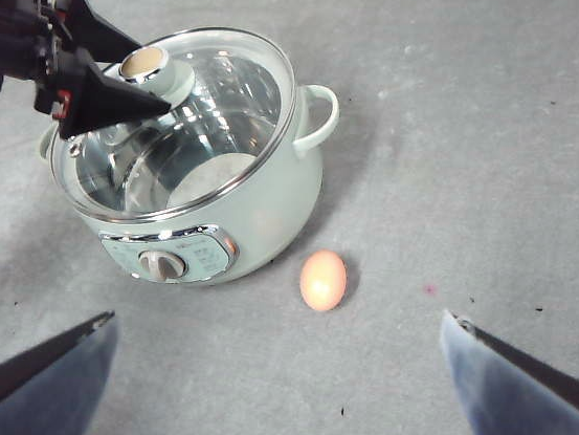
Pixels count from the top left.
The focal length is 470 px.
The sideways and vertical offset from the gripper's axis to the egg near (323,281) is 0.03 meters right and 0.12 meters down.
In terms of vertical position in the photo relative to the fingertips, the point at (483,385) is further down.
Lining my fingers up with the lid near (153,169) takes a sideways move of 0.16 meters left.
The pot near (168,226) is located 0.27 meters from the end effector's fingertips.
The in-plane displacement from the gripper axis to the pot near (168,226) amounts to 0.10 meters left and 0.06 meters down.
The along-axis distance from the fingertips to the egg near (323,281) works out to 0.26 meters.
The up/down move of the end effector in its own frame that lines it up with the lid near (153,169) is 0.05 meters down.
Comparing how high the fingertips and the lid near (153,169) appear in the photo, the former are lower.
